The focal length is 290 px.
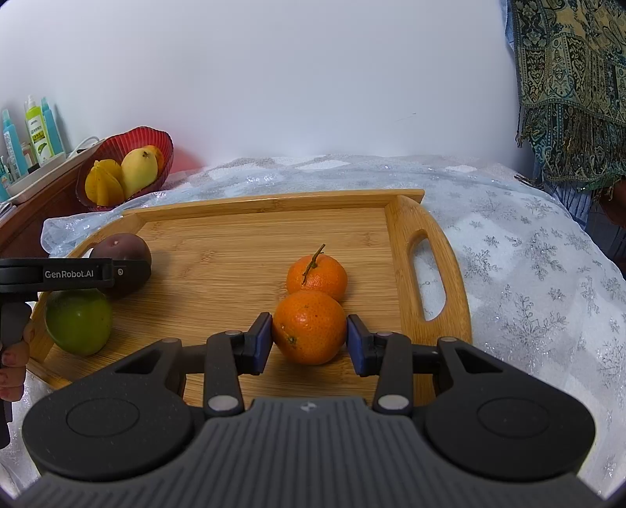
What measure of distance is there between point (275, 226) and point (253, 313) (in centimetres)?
11.1

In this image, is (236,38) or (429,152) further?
(429,152)

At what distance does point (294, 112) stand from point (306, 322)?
507 mm

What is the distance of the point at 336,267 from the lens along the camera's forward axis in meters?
0.187

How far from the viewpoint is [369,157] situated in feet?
1.736

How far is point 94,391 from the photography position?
50 millimetres

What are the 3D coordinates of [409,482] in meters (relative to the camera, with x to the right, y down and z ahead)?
(0.016, 0.038, 0.034)

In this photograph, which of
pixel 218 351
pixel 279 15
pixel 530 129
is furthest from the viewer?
pixel 279 15

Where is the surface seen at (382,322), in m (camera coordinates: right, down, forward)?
(0.046, 0.047, 0.180)

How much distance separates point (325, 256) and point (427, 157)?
410 millimetres

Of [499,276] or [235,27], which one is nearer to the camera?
[499,276]

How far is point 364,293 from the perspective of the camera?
0.663 ft

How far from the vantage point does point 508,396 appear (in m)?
0.051

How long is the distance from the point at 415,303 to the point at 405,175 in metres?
0.265

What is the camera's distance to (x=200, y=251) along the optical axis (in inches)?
10.66

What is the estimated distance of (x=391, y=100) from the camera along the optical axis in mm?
493

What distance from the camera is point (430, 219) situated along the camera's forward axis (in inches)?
8.33

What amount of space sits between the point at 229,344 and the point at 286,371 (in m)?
0.084

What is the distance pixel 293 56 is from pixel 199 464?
581 millimetres

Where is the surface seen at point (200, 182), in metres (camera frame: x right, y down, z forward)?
(-0.194, -0.117, 0.477)

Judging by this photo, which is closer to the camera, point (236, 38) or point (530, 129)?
point (530, 129)

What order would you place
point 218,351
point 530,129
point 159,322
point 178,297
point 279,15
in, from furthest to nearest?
1. point 279,15
2. point 530,129
3. point 178,297
4. point 159,322
5. point 218,351

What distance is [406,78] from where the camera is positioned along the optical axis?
461 millimetres
